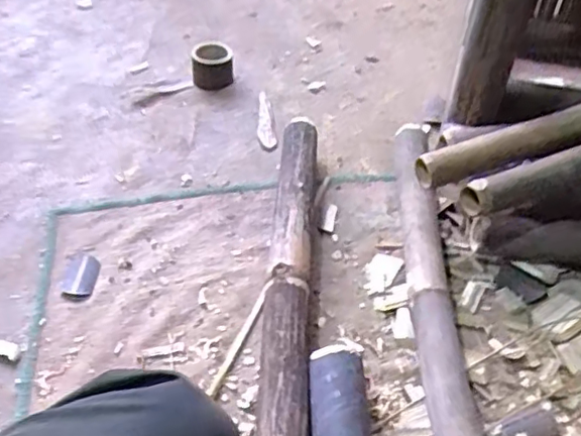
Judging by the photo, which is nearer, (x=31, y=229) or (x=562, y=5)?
(x=31, y=229)

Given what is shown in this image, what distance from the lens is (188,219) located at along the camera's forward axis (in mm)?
897

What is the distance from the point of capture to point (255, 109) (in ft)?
3.534

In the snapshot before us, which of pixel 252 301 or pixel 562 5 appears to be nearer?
pixel 252 301

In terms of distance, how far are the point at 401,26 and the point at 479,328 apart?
70.7 cm

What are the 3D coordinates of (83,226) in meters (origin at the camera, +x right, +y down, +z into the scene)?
(-0.299, 0.013, 0.874)

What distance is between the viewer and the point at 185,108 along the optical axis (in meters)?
1.089

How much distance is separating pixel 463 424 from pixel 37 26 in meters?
1.077

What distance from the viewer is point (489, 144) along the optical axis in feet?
2.676

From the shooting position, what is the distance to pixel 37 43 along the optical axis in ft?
3.883

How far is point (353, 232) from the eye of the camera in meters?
0.884

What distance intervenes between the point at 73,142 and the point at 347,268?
1.662ft

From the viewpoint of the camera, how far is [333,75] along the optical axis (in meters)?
1.153

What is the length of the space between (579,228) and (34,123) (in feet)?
2.798

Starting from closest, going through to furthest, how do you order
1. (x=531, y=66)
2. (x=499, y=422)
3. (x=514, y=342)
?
(x=499, y=422) → (x=514, y=342) → (x=531, y=66)

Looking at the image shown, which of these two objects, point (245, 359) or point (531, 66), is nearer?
point (245, 359)

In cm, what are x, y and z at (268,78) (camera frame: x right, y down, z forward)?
(-4.1, -24.7, 113.0)

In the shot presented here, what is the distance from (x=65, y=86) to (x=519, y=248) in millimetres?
812

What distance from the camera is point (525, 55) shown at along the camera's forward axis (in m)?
1.095

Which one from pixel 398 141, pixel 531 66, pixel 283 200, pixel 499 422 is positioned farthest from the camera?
pixel 531 66

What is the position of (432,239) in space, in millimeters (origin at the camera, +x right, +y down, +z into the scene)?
(181, 30, 817)

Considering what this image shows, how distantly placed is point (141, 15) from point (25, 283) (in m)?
0.661

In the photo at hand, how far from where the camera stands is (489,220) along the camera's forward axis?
803mm
